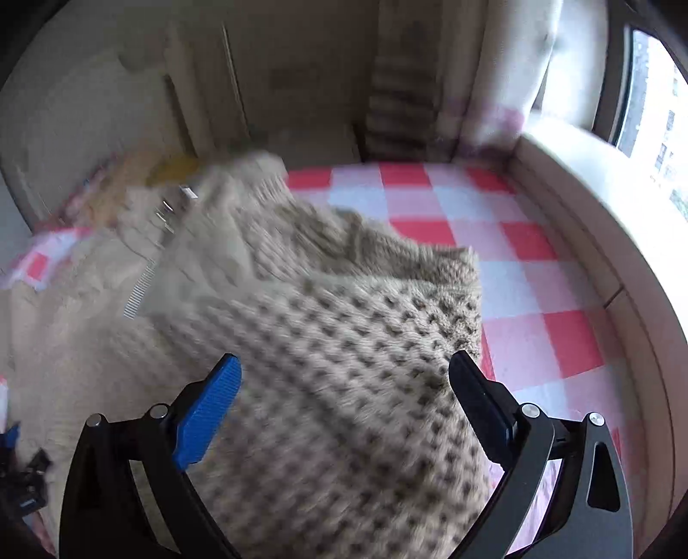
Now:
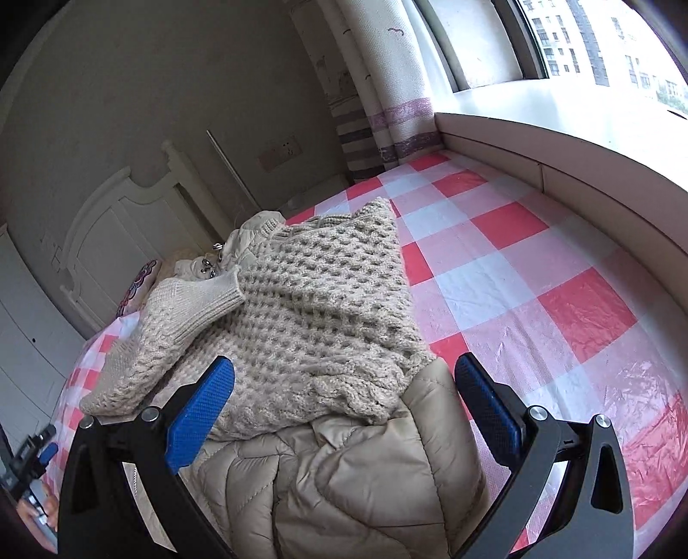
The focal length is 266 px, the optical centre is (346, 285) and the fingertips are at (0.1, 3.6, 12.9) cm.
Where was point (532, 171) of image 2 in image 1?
[605, 281]
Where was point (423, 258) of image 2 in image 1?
[490, 358]
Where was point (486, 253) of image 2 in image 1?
[552, 378]
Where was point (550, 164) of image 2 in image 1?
[632, 299]
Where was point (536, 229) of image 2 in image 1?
[594, 363]
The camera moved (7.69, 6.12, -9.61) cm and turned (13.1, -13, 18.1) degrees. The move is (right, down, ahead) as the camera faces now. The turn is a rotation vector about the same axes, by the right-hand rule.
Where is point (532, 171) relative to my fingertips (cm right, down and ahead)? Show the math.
In image 1: (605, 281)
Lens distortion: too large to triangulate
Depth by eye ≈ 19.0 cm
Right of the camera ≈ 17.7 cm
Down from the camera ≈ -10.8 cm
Offset = (right, down, depth) − fingertips = (17.7, -10.8, 19.0) − (0.1, 3.6, 12.9) = (17.6, -14.4, 6.1) cm
Would closing now pinch that exact spot? no
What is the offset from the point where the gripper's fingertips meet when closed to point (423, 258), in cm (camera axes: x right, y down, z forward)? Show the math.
In image 1: (490, 358)
Lens distortion: too large to triangulate
Depth by eye ≈ 21.0 cm
Right of the camera ≈ 6.3 cm
Down from the camera ≈ -2.2 cm
Offset = (right, down, depth) − fingertips = (6.3, -2.2, 21.0) − (0.1, 3.6, 12.9) = (6.2, -5.8, 8.1) cm
Would closing now pinch that exact spot? no
